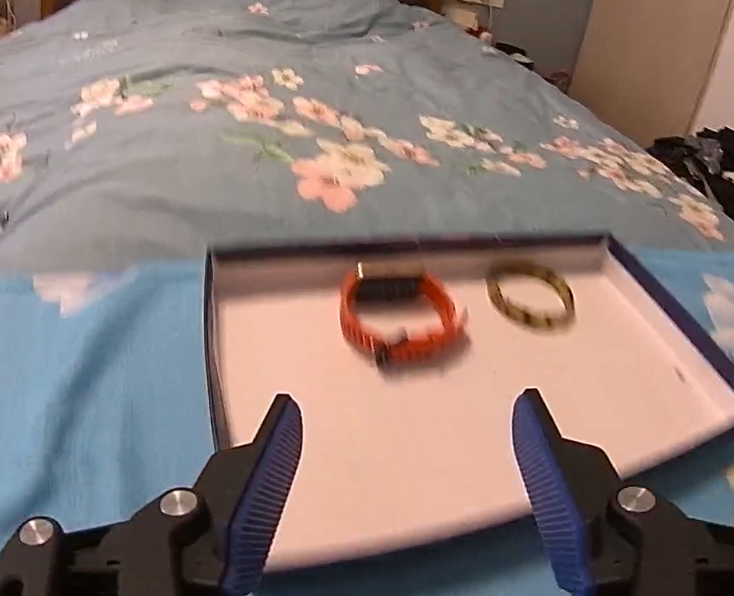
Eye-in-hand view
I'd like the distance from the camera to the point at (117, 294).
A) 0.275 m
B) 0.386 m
A) 0.275 m
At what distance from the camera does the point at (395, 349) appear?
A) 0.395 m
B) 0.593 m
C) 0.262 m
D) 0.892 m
C) 0.262 m
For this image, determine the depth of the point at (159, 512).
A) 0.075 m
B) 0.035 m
A) 0.075 m
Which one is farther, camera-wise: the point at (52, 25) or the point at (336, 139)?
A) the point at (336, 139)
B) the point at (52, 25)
B) the point at (52, 25)
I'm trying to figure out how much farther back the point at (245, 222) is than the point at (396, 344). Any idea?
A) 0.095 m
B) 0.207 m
B) 0.207 m
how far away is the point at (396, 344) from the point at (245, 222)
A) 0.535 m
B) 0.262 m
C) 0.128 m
B) 0.262 m
